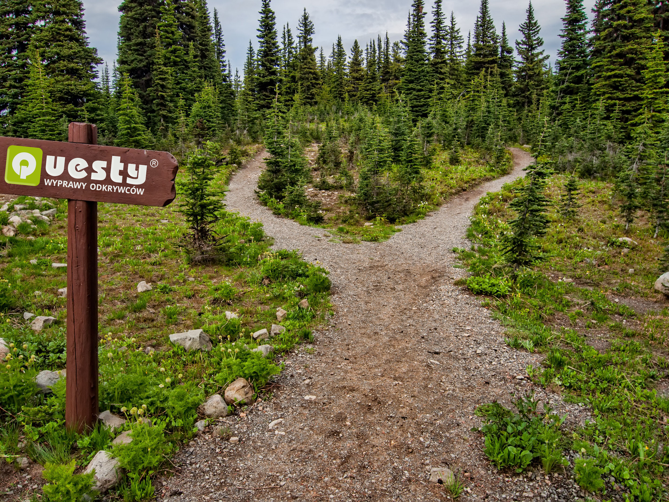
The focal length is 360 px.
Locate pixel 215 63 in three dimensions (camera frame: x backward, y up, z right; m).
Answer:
(-49.68, 26.03, -16.53)

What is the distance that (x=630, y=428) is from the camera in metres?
4.92

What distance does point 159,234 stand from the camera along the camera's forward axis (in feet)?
43.4

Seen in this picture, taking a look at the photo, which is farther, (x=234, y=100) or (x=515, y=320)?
(x=234, y=100)

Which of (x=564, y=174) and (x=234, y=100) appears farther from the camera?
(x=234, y=100)

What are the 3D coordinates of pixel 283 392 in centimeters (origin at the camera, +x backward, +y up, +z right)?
(-586, -230, -83)

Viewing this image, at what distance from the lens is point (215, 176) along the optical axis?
26385 millimetres

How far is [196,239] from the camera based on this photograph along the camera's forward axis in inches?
447

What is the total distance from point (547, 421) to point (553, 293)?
6.61 metres

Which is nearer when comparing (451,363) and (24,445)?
(24,445)

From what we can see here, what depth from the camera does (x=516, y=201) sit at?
1033 centimetres

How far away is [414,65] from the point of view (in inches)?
1661

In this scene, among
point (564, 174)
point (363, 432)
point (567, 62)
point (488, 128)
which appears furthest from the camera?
point (567, 62)

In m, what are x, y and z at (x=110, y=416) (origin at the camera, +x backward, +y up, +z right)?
(-4.54, -2.09, -2.84)

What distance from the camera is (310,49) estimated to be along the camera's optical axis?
2158 inches

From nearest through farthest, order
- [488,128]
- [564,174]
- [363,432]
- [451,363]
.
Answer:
1. [363,432]
2. [451,363]
3. [564,174]
4. [488,128]

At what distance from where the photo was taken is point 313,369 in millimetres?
6555

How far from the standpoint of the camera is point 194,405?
16.6 ft

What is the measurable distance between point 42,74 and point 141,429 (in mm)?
35090

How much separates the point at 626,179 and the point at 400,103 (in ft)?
46.5

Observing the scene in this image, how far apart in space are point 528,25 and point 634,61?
2327 cm

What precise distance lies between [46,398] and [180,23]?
4923 cm

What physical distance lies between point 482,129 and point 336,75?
116 ft
